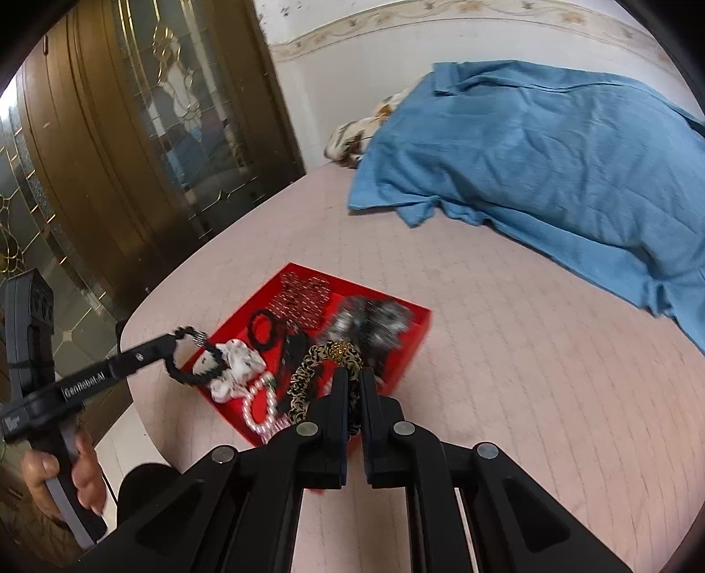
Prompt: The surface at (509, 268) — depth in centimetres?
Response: 37.7

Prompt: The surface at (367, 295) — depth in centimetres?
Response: 35.2

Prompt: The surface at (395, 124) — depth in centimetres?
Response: 58.6

